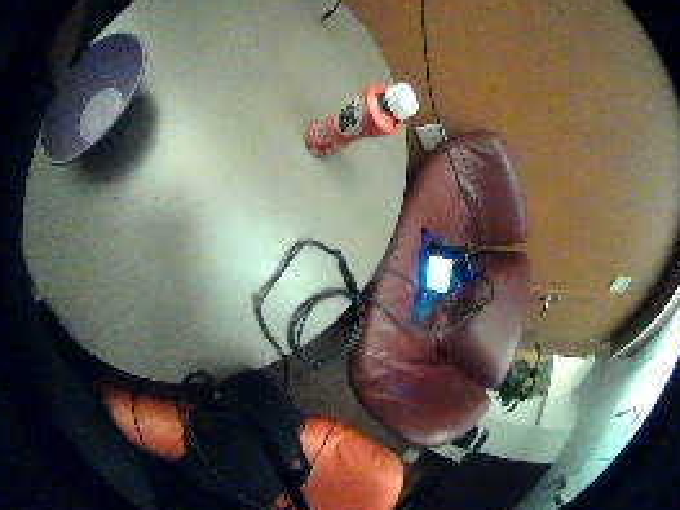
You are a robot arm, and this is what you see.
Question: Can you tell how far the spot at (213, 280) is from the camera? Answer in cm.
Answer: 24.1 centimeters

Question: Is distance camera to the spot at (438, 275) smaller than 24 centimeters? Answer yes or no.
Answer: no

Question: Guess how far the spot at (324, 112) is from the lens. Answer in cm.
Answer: 31.8 centimeters

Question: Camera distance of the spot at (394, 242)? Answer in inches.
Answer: 18.7 inches

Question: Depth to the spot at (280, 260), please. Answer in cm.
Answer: 30.7 centimeters

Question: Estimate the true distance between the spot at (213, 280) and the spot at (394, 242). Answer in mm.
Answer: 393 millimeters

